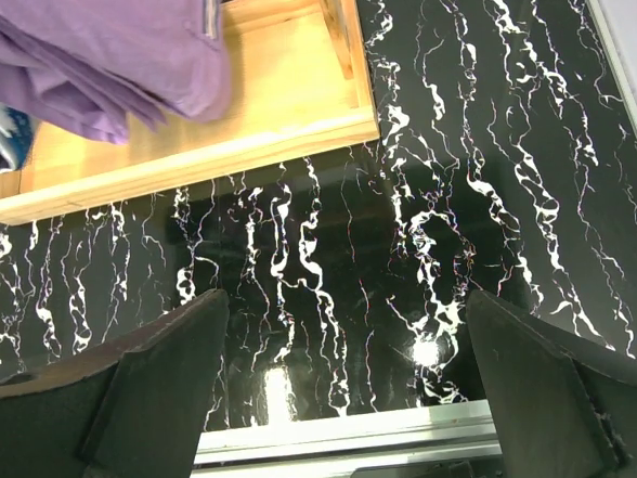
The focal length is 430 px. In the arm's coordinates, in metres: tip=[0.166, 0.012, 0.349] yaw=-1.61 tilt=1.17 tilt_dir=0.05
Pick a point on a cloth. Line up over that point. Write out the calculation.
Cloth: at (94, 53)
Where the gripper would land: (416, 347)
Offset right in the image: about -0.292 m
Offset up in the image: about 0.286 m
Image right, in the arm's axes = (cos(yaw), sin(yaw)) = (cos(-1.61), sin(-1.61)) = (-0.039, -0.999)
Image up, in the arm's axes = (-sin(yaw), cos(yaw)) = (0.999, -0.039)
Move = offset right * image right + offset up * image up = -0.292 * (-0.039, -0.999) + 0.286 * (0.999, -0.039) = (0.297, 0.281) m
New position = tip + move = (0.166, 0.012) + (0.297, 0.281) = (0.463, 0.293) m
Distance to move = sqrt(0.297^2 + 0.281^2) = 0.409 m
Already lined up (within 0.02 m)? 0.409 >= 0.02, so no
